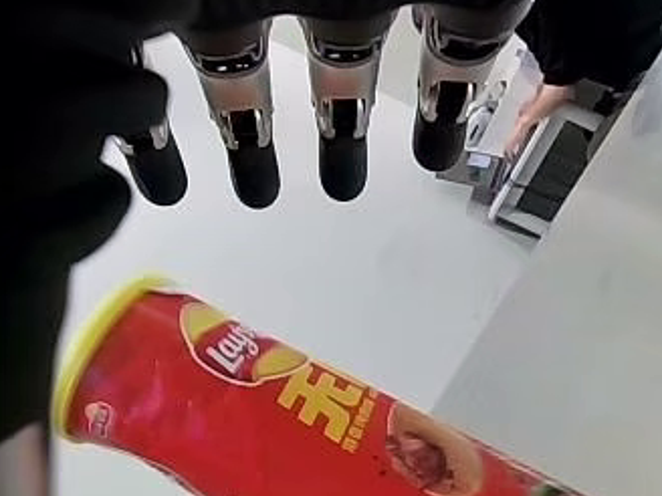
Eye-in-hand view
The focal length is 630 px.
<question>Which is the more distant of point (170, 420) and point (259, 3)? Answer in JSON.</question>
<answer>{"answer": "point (170, 420)"}</answer>
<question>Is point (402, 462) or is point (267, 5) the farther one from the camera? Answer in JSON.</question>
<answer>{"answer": "point (402, 462)"}</answer>
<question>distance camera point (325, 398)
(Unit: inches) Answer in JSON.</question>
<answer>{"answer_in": 7.8}</answer>
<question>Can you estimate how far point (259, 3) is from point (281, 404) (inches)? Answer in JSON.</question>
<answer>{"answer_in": 5.4}</answer>
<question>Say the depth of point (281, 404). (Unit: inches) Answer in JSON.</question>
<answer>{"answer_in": 7.7}</answer>
